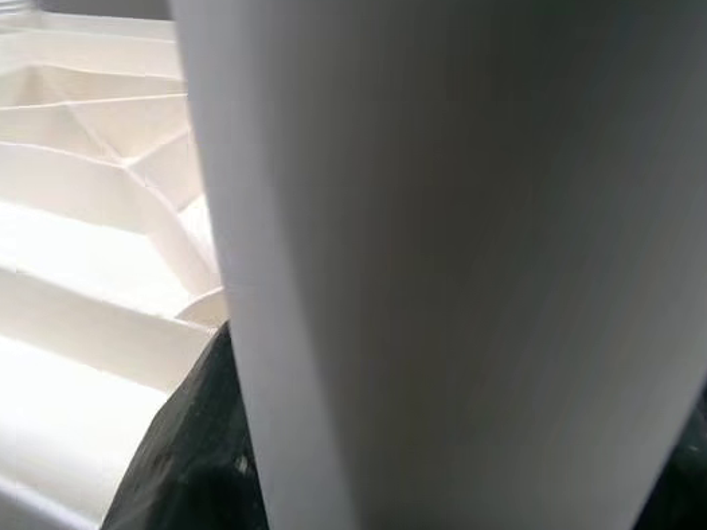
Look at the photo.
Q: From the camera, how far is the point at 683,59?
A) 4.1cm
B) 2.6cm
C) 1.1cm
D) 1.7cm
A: A)
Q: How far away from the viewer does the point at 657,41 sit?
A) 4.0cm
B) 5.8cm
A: A)
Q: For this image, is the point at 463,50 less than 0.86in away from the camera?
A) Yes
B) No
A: B)
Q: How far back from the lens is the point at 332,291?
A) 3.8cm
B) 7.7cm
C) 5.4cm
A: C)
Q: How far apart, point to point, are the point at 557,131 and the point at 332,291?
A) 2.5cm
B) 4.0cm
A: A)
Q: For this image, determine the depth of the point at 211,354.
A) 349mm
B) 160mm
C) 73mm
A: C)
